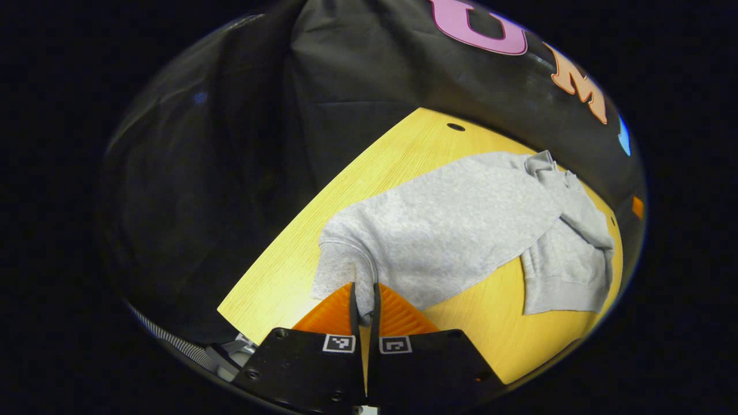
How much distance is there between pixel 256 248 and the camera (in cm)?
45.4

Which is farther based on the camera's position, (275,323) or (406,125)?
(406,125)

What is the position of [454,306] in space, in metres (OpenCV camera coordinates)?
(0.080, 0.101, 0.139)

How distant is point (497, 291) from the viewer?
0.14 meters

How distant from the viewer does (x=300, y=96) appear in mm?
432

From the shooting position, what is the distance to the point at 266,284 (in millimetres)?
145

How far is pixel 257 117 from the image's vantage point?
13.09 inches

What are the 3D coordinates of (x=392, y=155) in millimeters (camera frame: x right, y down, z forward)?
(40, -110, 305)

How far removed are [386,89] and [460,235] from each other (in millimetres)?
528

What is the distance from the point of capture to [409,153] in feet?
1.03

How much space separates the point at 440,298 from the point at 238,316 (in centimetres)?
19.3

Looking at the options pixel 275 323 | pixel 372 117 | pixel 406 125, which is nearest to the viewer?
pixel 275 323

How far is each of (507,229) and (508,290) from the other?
88mm

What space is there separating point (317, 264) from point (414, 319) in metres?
0.10

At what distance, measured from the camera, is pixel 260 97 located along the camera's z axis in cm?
30.6

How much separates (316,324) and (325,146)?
63.4 cm

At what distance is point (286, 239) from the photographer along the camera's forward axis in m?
0.18

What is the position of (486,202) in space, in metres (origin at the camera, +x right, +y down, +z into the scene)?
(0.165, -0.015, 0.221)

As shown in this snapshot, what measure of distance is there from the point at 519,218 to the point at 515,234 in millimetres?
38

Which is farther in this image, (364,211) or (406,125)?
(406,125)

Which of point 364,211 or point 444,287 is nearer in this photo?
point 444,287

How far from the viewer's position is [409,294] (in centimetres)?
14.3

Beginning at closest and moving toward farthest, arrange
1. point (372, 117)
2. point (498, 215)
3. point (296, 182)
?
point (498, 215) → point (372, 117) → point (296, 182)
